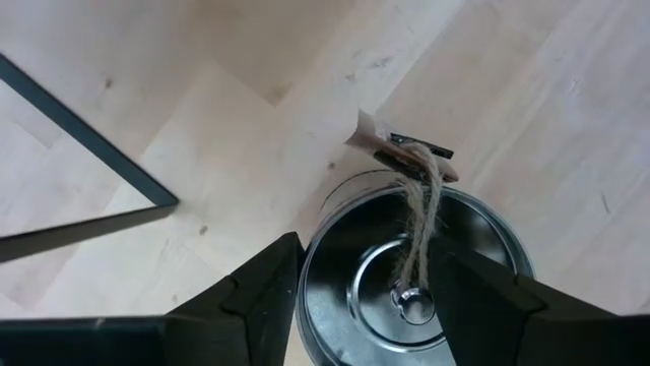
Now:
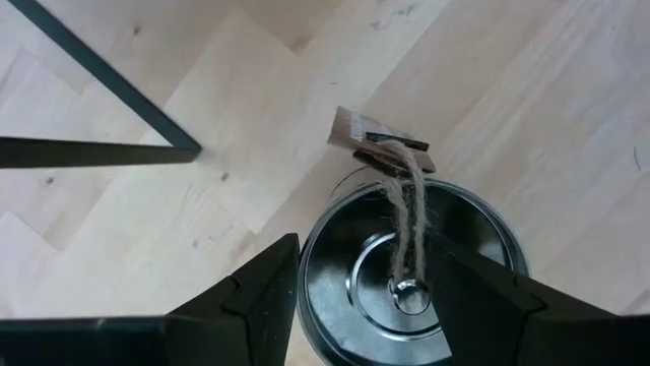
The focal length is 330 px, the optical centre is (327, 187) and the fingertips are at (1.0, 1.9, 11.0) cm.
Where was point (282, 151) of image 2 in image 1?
[262, 202]
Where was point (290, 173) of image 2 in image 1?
[271, 223]
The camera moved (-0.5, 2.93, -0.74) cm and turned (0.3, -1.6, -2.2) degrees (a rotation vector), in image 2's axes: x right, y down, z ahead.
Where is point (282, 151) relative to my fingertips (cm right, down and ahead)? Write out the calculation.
Match in image 1: (262, 202)
Lens distortion: small
Without the rotation = (262, 202) rotated by (-0.3, 1.6, 2.2) degrees = (271, 201)
Disparity in y = 201 - 151 = 50 px
Pixels from centre = 201 - 187 = 14 px
Depth = (focal length × move down - pixels from centre × move ahead) / disparity = (330 × 2.93 - 14 × (-0.74)) / 50 = (966.9 - (-10.36)) / 50 = 977.26 / 50 = 19.5 cm
Right of the camera = (x - centre x) × depth / focal length = (282 - 327) × 19.5 / 330 = -2.7 cm
Down from the camera = (y - centre y) × depth / focal length = (151 - 187) × 19.5 / 330 = -2.1 cm
Offset = (right, down, depth) - fingertips = (-2.7, -2.1, 19.5) - (1.0, 1.9, 11.0) = (-3.7, -4.0, 8.5) cm
Between the fingers? no
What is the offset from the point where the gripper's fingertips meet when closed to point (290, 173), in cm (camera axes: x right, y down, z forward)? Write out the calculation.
Match in image 1: (271, 223)
Lens distortion: small
Without the rotation = (271, 223) rotated by (-0.3, 1.6, 2.2) degrees = (279, 223)
Disparity in y = 223 - 173 = 50 px
Pixels from centre = 223 - 187 = 36 px
Depth = (focal length × move down - pixels from centre × move ahead) / disparity = (330 × 2.93 - 36 × (-0.74)) / 50 = (966.9 - (-26.64)) / 50 = 993.54 / 50 = 19.9 cm
Right of the camera = (x - centre x) × depth / focal length = (290 - 327) × 19.9 / 330 = -2.2 cm
Down from the camera = (y - centre y) × depth / focal length = (173 - 187) × 19.9 / 330 = -0.8 cm
Offset = (right, down, depth) - fingertips = (-2.2, -0.8, 19.9) - (1.0, 1.9, 11.0) = (-3.2, -2.7, 8.9) cm
Between the fingers? no
